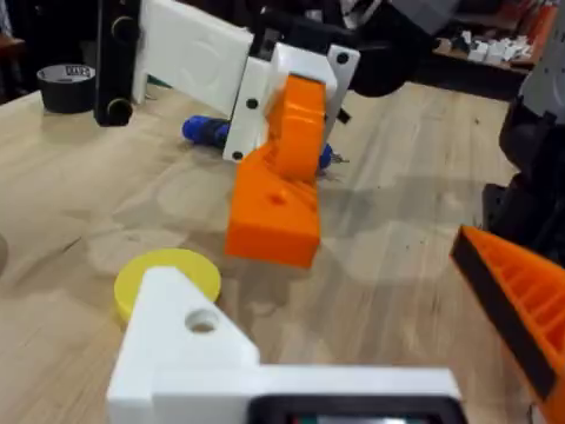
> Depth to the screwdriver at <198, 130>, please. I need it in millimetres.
577 millimetres
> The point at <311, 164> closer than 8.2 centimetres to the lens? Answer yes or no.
No
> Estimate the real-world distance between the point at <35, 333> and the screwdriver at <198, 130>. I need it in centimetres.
33.9 centimetres
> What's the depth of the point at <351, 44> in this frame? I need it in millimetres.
279 millimetres
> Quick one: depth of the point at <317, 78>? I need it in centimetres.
22.9 centimetres
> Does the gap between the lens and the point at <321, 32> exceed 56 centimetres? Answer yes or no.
No
